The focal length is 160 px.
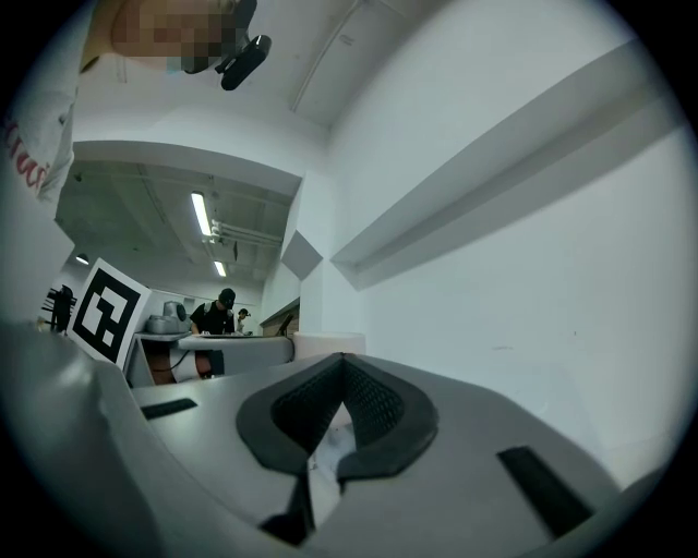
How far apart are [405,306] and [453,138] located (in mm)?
544

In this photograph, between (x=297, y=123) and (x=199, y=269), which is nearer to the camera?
(x=297, y=123)

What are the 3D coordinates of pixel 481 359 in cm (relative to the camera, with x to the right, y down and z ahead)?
(34.2, 22.1, 32.4)

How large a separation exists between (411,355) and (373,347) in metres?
0.208

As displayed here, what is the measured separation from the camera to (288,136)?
1.127 metres

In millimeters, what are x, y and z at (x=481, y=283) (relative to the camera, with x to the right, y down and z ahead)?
(354, 29, 366)

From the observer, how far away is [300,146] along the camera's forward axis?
1.162m

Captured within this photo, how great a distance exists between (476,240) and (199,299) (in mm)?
5873

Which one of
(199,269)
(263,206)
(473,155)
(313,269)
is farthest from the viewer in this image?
(199,269)

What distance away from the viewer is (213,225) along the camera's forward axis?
237.3 centimetres

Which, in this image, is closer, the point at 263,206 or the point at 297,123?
the point at 297,123

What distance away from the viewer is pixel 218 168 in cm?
86.0

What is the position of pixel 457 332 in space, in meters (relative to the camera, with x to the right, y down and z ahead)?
(0.309, 0.169, 0.399)

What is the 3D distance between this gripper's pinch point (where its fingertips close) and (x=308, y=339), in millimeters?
55

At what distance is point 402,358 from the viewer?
54.1cm

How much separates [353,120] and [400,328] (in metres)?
1.357

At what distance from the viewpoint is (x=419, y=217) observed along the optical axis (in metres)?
0.543

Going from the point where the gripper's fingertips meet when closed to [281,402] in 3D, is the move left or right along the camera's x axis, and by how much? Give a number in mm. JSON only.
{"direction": "left", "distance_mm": 19}

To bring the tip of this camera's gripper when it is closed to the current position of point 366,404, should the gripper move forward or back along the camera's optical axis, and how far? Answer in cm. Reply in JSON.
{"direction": "back", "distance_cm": 3.4}

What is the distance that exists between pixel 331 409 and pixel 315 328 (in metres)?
0.720

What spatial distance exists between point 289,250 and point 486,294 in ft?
3.147

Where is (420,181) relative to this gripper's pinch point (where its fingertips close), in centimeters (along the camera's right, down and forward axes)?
(20.6, -30.4, 29.0)

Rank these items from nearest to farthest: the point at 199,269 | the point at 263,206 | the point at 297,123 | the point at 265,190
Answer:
the point at 297,123 → the point at 265,190 → the point at 263,206 → the point at 199,269

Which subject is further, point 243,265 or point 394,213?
point 243,265

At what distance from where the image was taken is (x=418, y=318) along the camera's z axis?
20.59 inches

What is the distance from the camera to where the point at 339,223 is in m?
0.799

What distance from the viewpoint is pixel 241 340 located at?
0.117m
